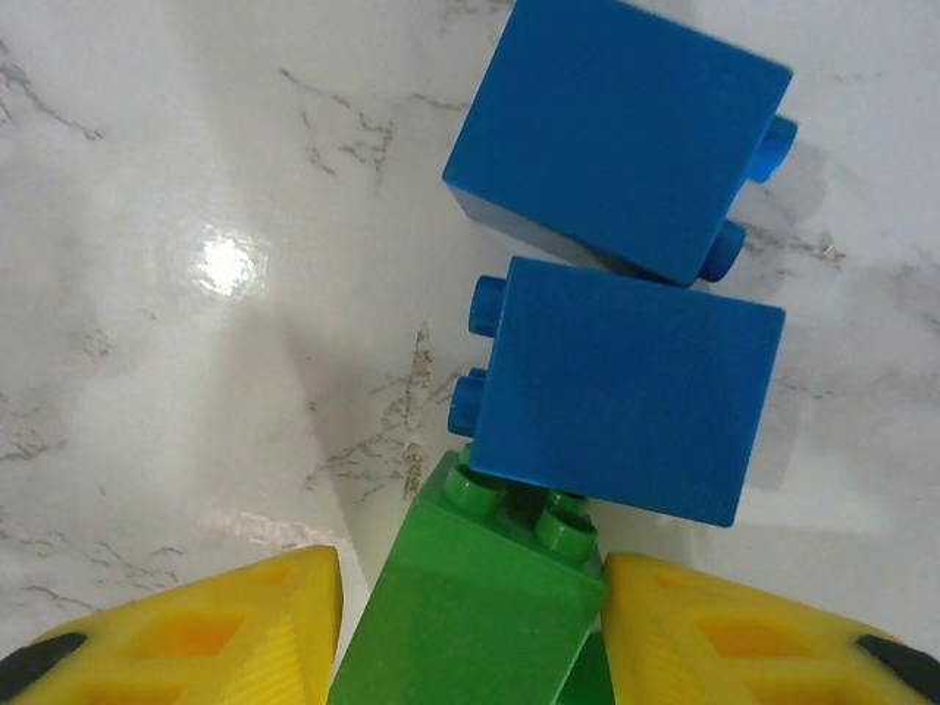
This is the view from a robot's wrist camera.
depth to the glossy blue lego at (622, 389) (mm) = 80
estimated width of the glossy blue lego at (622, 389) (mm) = 37
